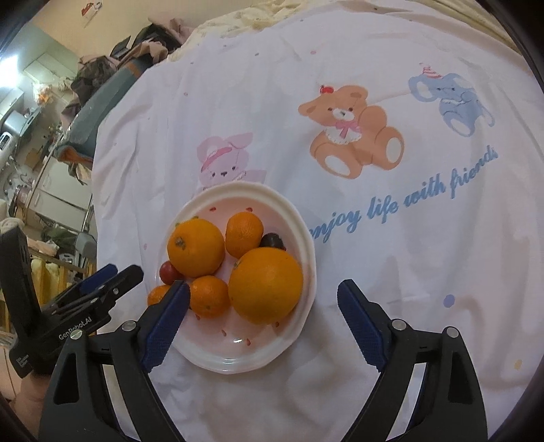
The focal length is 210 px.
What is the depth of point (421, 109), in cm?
15.9
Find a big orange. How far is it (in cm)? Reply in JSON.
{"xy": [265, 283], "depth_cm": 14.2}
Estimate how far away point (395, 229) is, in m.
0.153
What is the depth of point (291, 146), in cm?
22.4
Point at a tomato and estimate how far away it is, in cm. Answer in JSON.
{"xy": [169, 273], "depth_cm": 21.6}
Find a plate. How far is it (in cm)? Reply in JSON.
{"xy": [223, 344], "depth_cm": 18.9}
